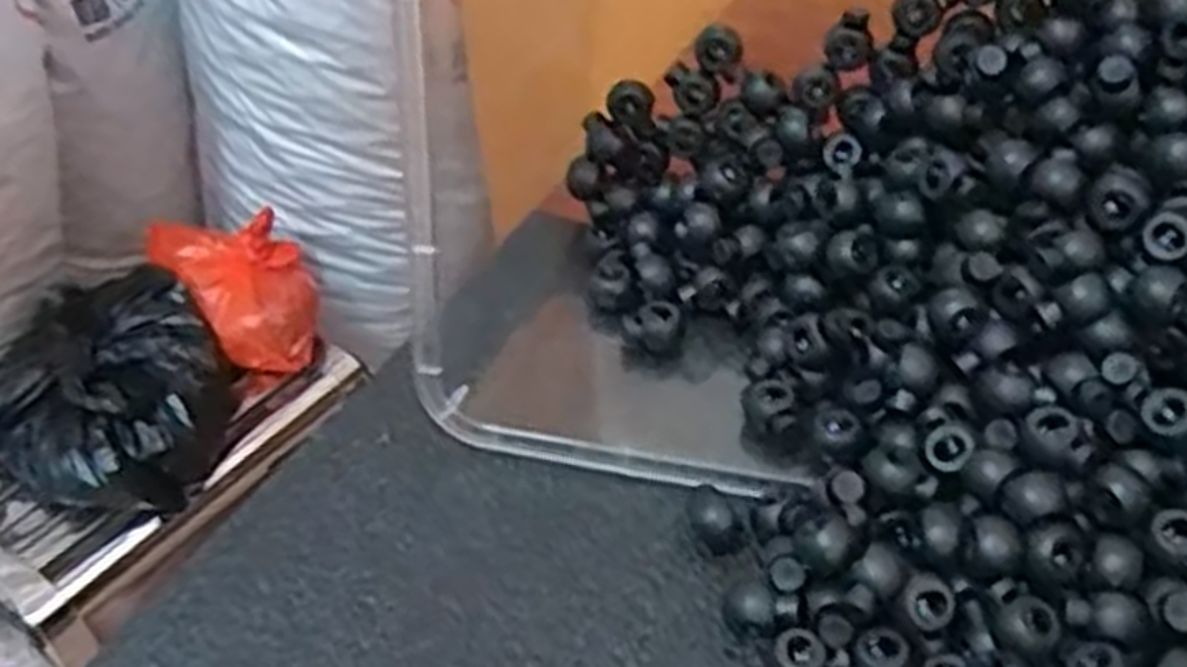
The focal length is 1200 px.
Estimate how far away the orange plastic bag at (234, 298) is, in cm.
92.7
